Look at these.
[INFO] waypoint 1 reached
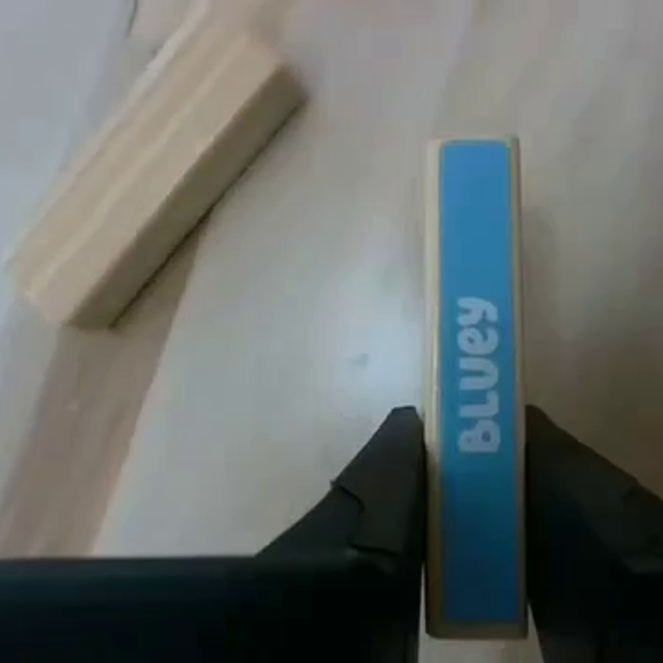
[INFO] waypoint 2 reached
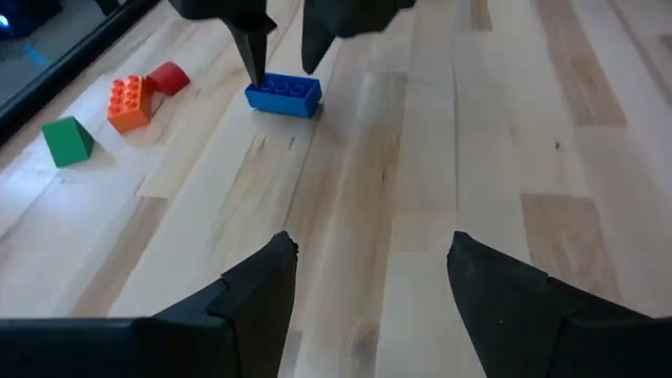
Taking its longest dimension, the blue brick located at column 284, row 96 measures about 70 mm.
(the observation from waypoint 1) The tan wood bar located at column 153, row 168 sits 126 mm from the camera.
